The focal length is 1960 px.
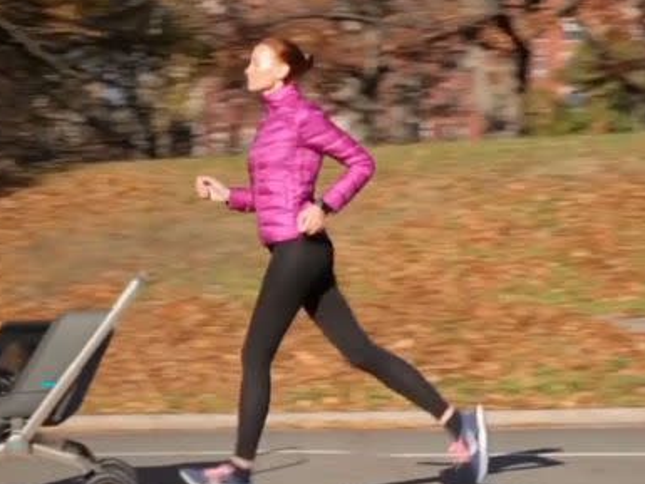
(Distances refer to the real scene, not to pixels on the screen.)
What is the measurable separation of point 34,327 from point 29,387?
251mm

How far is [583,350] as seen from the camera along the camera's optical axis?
12493mm

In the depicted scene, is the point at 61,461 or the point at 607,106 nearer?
the point at 61,461

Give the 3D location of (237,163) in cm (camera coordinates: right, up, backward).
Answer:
(-81, 75, -1863)

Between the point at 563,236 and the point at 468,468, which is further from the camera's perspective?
the point at 563,236

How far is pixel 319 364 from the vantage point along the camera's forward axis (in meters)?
12.3

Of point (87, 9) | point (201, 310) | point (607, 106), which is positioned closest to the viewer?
point (201, 310)

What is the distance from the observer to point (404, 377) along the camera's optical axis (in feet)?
25.1

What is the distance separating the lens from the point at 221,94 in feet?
85.6

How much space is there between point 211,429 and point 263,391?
134 inches

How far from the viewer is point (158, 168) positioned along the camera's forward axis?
1805 cm

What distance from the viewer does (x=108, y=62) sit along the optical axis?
23.4 meters

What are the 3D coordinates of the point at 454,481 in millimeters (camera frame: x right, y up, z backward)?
(575, -1043, -8584)

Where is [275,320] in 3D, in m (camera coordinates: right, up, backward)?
(-0.18, -0.30, -7.46)

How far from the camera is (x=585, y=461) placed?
921 centimetres

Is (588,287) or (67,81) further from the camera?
(67,81)

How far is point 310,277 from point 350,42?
63.5ft

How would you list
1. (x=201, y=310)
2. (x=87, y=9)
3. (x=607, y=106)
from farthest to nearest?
(x=607, y=106) > (x=87, y=9) > (x=201, y=310)

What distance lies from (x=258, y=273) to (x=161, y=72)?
9.37m

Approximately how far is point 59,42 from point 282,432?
12760 mm

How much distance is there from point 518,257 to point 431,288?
0.90 meters

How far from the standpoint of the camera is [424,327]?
43.2 feet

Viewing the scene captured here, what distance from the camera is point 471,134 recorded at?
89.8 ft
